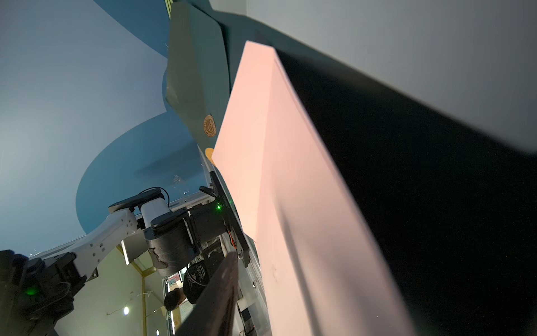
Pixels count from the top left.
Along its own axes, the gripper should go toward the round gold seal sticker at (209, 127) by 83 millimetres to the left and 6 millimetres up.
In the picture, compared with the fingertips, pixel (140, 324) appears lower.
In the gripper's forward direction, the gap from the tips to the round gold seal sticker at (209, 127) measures 185 millimetres.
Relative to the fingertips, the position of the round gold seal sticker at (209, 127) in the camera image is higher.
